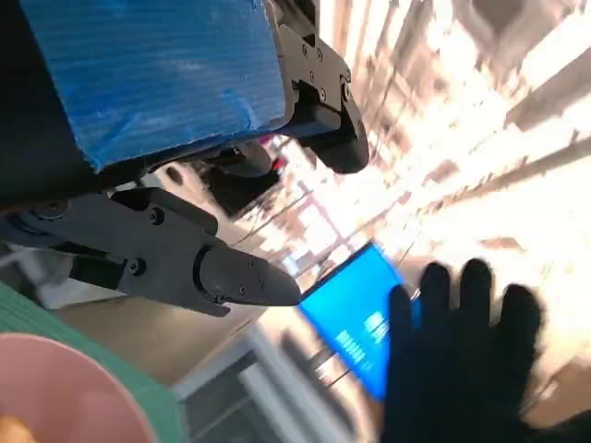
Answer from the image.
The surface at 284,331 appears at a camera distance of 119.9 centimeters.
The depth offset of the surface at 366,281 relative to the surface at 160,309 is -63.0 centimeters.
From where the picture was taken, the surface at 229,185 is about 187.6 centimeters away.
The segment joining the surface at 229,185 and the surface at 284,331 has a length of 92.6 centimeters.
